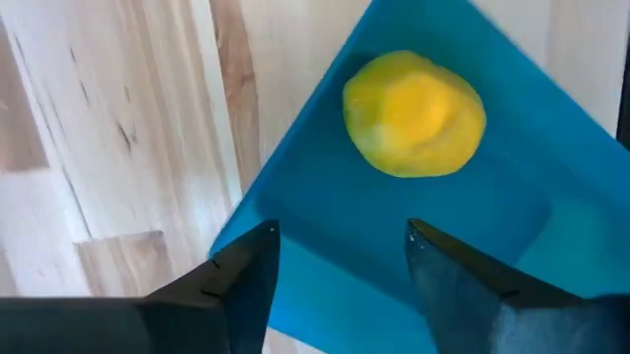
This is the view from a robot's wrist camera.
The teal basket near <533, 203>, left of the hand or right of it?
Right
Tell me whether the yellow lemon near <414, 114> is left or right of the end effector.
Right
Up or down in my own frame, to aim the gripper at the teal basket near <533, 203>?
Down
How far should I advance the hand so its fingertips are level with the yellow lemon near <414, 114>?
About 1.2 inches
